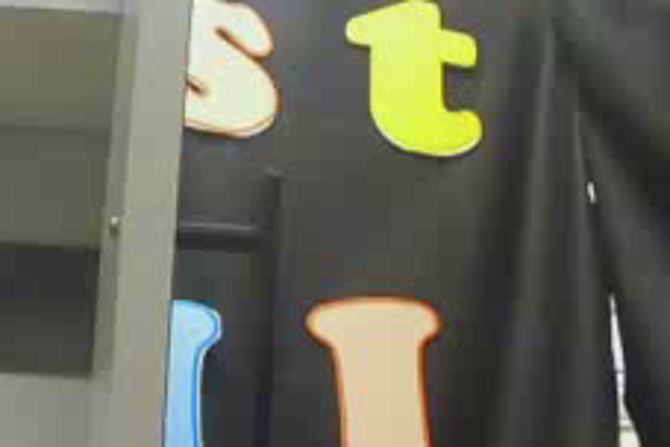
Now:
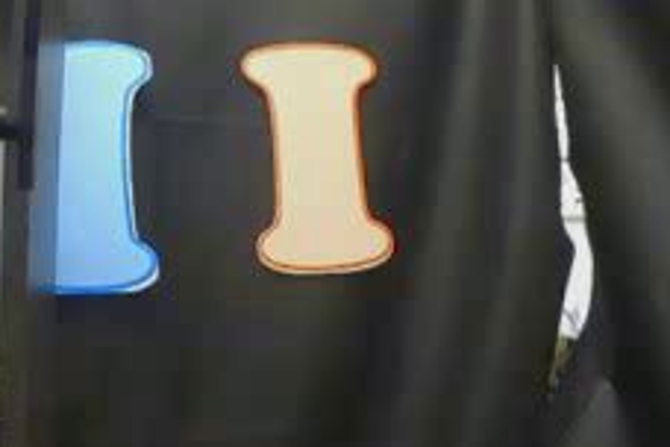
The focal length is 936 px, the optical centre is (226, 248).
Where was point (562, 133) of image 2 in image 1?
[620, 378]
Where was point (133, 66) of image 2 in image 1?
[203, 326]
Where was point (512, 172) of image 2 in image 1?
[571, 423]
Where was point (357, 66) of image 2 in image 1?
[420, 319]
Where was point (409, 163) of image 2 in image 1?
[472, 417]
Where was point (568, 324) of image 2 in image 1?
out of view
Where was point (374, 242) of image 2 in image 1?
out of view
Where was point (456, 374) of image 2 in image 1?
out of view
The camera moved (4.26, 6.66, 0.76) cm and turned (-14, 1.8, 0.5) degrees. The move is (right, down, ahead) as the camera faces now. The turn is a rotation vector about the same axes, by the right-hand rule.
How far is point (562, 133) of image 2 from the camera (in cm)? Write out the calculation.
Same point in image 1: (620, 378)
Lens distortion: too large to triangulate
Estimated depth: about 114.3 cm
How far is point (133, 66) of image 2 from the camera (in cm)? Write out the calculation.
Same point in image 1: (203, 326)
Lens distortion: too large to triangulate
Estimated depth: about 97.4 cm
